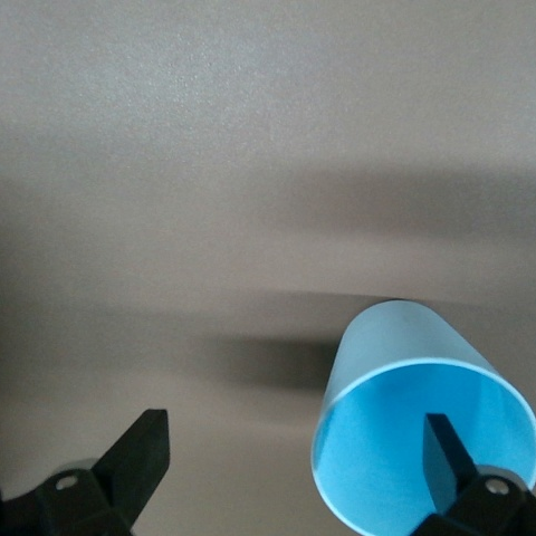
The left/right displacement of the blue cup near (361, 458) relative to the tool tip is 1.0 inches right.
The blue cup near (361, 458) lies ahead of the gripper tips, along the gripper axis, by 0.6 inches.
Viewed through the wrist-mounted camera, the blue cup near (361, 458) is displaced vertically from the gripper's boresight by 0.7 inches down.
